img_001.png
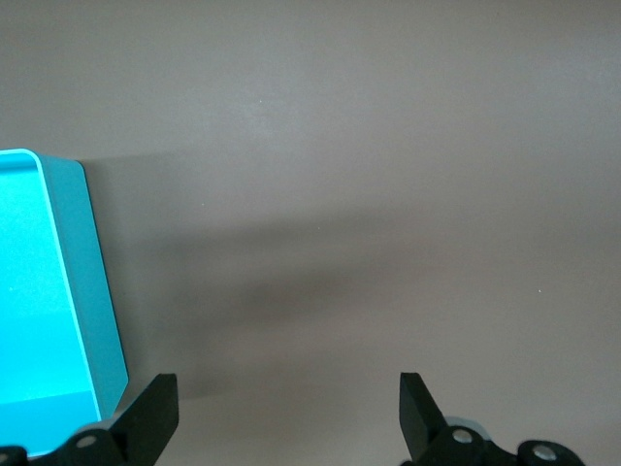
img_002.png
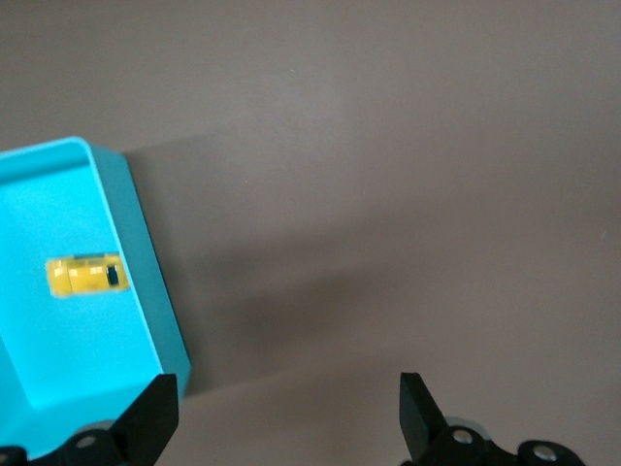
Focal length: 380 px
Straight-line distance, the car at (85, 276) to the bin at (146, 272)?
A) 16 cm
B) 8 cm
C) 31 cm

B

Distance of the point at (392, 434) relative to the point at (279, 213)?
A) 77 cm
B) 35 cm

B

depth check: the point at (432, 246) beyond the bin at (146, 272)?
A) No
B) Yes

B

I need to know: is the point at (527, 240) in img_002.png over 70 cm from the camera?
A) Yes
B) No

B

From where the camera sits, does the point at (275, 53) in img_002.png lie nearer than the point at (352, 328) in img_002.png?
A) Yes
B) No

A

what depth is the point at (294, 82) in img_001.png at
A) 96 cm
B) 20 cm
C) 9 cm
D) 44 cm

D

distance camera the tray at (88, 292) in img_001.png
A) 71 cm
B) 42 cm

B

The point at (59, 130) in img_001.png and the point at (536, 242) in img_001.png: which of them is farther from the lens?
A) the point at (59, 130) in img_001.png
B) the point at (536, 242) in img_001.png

B

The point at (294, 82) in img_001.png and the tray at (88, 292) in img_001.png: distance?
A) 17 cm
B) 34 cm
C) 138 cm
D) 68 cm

B

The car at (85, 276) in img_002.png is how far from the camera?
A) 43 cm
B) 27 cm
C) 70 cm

A

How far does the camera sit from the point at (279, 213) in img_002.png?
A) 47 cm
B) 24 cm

A

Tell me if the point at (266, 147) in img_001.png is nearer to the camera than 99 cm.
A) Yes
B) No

A

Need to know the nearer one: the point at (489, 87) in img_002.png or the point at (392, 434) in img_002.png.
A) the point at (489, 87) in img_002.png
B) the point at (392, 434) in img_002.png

A

